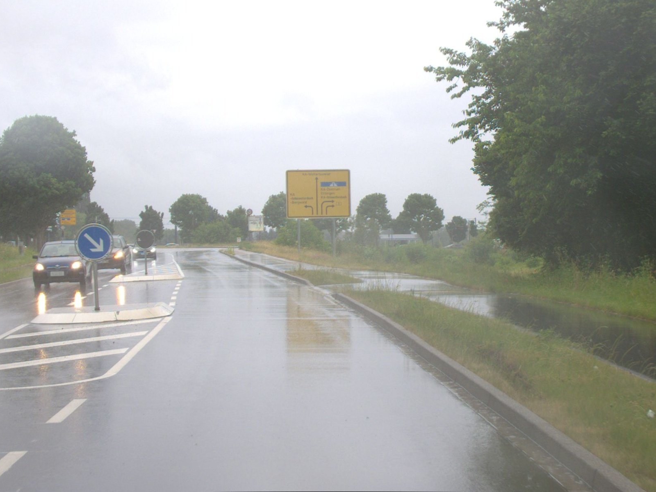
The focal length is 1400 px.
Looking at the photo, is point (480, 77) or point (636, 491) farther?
point (480, 77)

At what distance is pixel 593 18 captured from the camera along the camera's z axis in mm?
31965

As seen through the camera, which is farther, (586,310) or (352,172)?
(352,172)

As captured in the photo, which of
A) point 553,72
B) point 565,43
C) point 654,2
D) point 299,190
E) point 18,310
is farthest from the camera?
point 299,190

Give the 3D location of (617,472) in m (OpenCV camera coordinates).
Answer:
(1.69, 1.32, 8.22)

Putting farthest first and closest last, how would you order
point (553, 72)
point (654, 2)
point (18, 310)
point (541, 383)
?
point (553, 72) > point (654, 2) > point (18, 310) > point (541, 383)

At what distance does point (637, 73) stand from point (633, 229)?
43.8 ft

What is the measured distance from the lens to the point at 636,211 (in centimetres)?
4754

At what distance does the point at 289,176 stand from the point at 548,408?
67854mm

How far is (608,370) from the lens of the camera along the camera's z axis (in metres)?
14.0

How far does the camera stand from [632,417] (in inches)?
405

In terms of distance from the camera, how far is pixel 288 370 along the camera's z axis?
78514 mm

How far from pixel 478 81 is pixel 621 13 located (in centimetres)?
548

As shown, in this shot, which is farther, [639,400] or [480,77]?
[480,77]

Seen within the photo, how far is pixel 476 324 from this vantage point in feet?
62.4

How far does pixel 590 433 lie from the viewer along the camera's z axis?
32.5 ft

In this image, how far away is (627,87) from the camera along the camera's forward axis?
1255 inches

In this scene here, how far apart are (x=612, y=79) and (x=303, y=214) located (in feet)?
154

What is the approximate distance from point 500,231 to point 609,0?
102 ft

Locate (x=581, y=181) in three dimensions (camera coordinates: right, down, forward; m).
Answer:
(6.41, -1.61, 35.44)

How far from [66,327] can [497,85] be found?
17.8 m

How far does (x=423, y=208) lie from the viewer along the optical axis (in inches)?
3095

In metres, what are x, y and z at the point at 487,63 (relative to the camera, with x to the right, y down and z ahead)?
(4.20, -4.78, 36.99)
